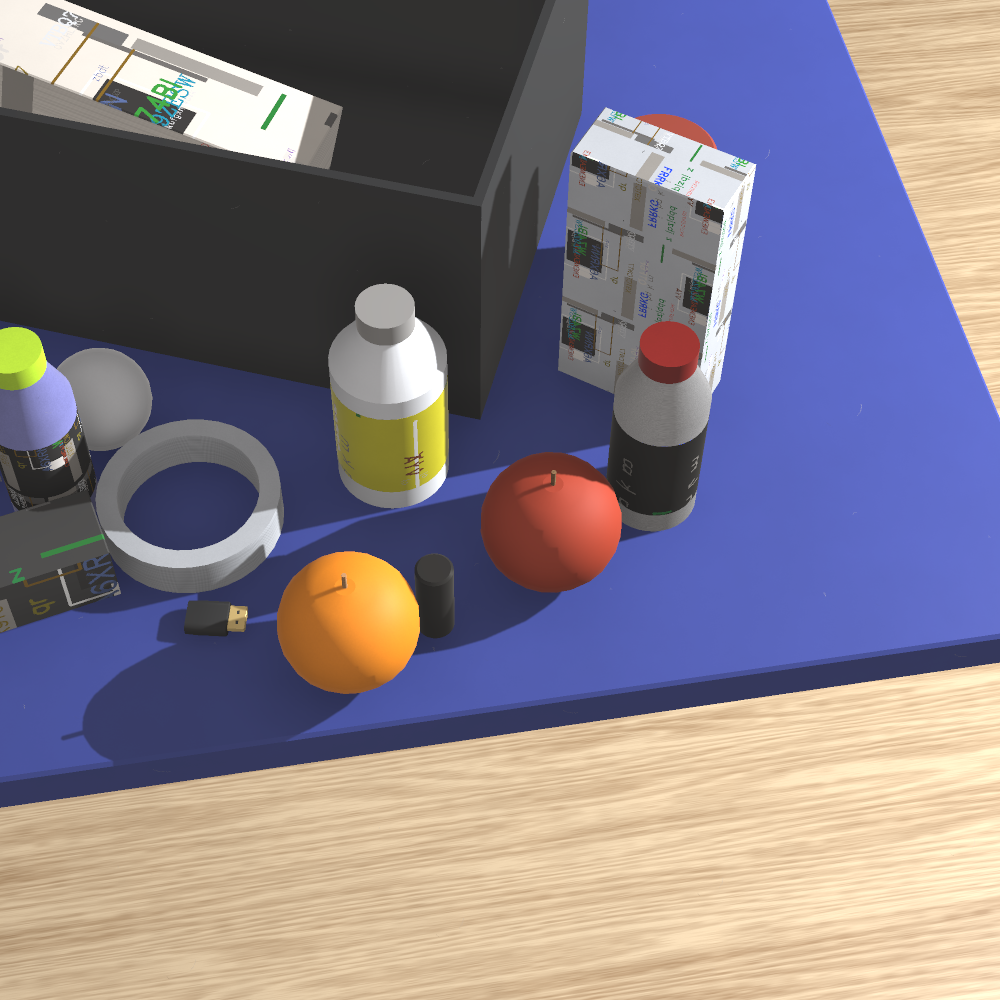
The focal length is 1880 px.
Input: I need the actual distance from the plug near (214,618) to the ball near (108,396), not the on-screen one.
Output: roughly 0.136 m
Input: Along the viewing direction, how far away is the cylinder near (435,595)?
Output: roughly 0.946 m
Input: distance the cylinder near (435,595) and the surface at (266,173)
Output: roughly 0.229 m
